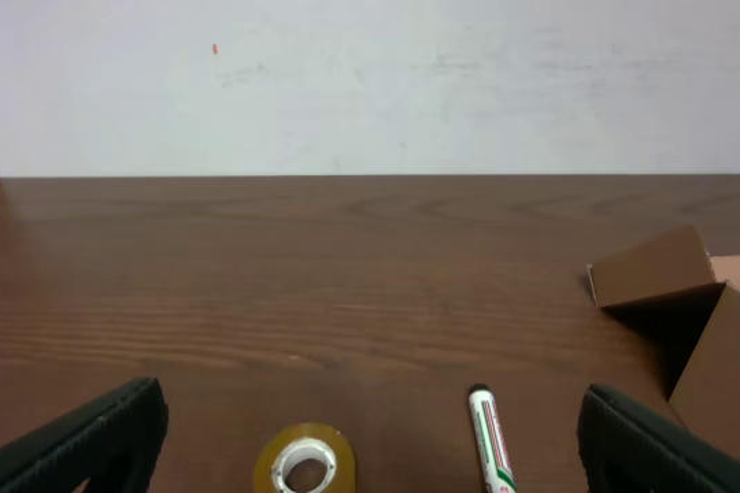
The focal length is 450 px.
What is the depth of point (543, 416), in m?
0.284
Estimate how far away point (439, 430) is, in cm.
27.6
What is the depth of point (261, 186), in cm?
58.8
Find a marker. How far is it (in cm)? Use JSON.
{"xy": [481, 401], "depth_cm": 27.5}
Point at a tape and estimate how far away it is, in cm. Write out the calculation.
Location: (307, 440)
Opposite edges: (258, 458), (354, 458)
Apparent size = 354 - 258 = 96 px
True size: about 5.3 cm
Distance = focal length * true size / apparent size = 450 * 5.3 / 96 = 24.8 cm
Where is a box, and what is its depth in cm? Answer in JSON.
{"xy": [737, 395], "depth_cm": 22.4}
